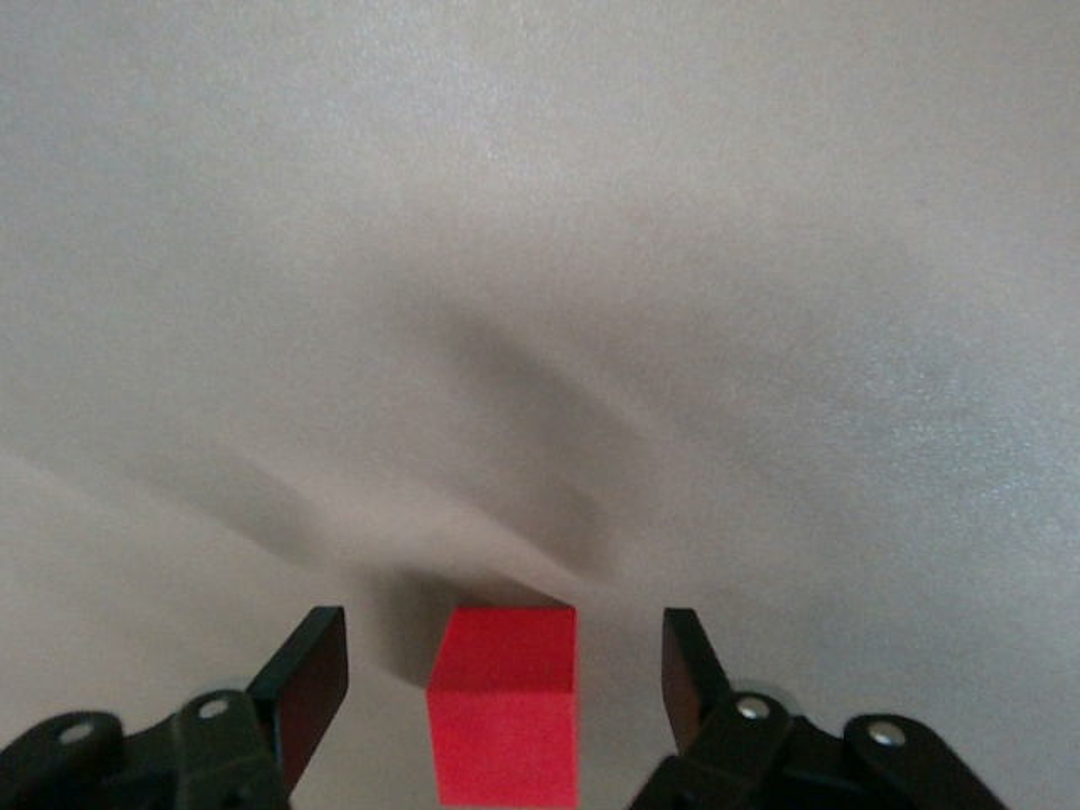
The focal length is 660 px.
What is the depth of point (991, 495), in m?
0.142
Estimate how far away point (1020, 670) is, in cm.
15.3
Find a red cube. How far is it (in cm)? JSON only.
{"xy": [505, 706], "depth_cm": 13.6}
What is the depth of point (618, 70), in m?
0.125
